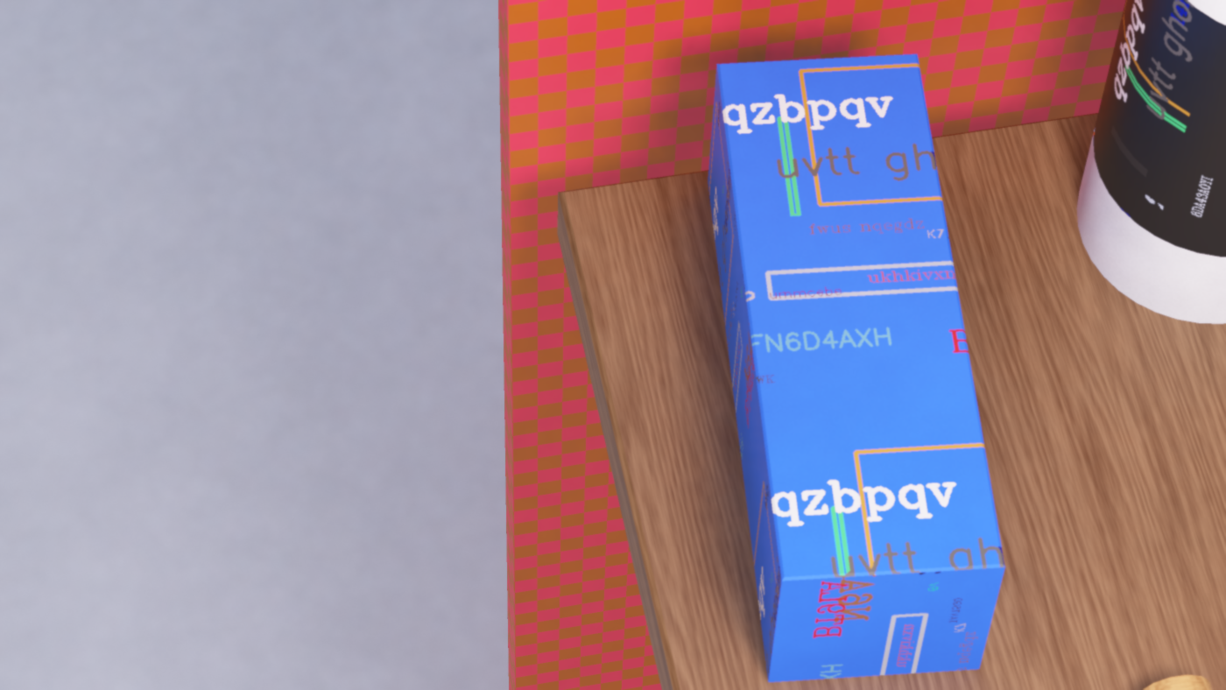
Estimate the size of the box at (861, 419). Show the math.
True size ≈ 21.2 cm
Edge pixels: (818, 59), (892, 673)
Size in pixels = √((892 − 818)² + (673 − 59)²) = 618 px
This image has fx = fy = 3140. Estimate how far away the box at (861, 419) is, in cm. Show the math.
Distance from the camera = focal length × true size / size in pixels = 3140 × 21.2 / 618 = 107.7 cm
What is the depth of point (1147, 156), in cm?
104.1
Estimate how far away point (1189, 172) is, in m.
1.031
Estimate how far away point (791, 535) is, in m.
0.966
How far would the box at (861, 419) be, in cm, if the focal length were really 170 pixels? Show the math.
Distance from the camera = focal length × true size / size in pixels = 170 × 21.2 / 618 = 5.8 cm
